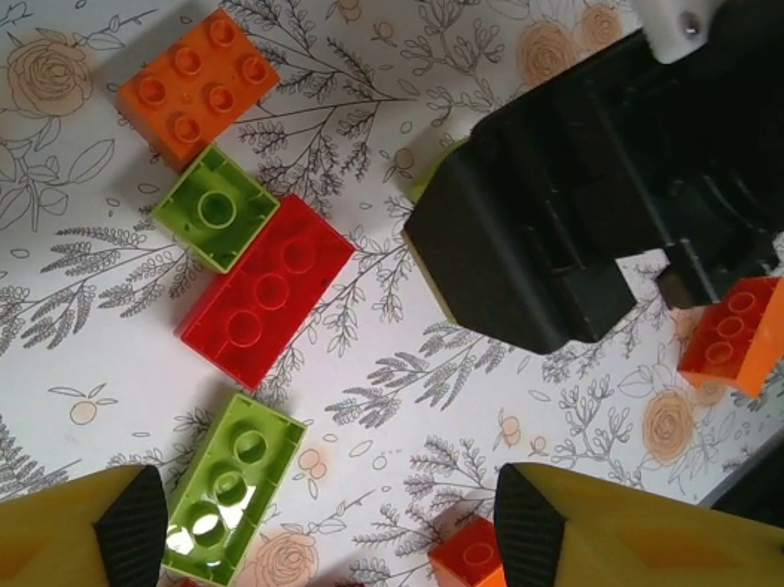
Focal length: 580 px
> In which horizontal direction must the orange brick located at 195,83 be translated to be centred in the frame?
right
> Check this for me: is the orange brick located at 195,83 wider than 0.02m? Return a boolean.
true
> Which way, up or down in the image, would the small lime square located at 214,207 have to slide to end up at the orange brick located at 195,83?
up
